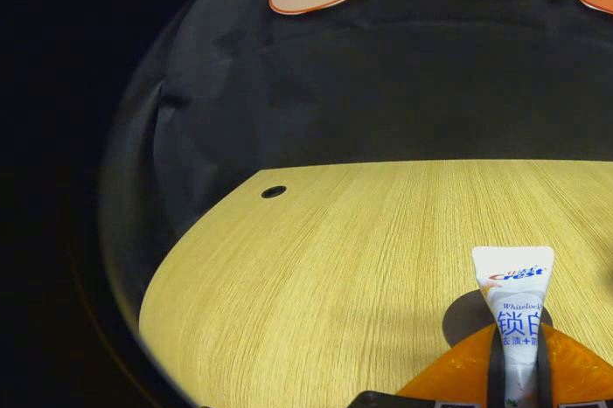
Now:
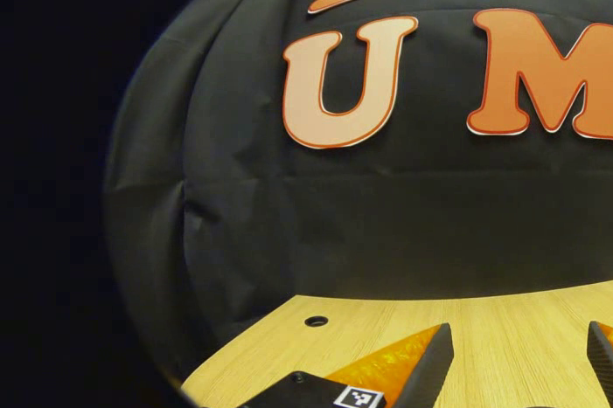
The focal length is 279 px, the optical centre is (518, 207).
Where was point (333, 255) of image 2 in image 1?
[303, 118]
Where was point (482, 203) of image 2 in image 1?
[468, 56]
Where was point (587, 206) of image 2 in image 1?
[581, 77]
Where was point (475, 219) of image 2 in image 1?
[458, 74]
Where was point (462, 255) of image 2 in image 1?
[439, 113]
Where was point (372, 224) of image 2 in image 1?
[348, 78]
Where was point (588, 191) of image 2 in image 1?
[585, 61]
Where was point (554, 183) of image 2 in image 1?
[549, 46]
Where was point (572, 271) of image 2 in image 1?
[556, 145]
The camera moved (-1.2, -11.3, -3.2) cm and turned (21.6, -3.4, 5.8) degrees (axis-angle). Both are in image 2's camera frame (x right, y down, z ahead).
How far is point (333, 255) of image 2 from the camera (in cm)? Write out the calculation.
In image 1: (303, 118)
Lens distortion: too large to triangulate
Depth ≈ 52.6 cm
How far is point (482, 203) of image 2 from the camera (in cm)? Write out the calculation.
In image 1: (468, 56)
Lens distortion: too large to triangulate
Depth ≈ 57.4 cm
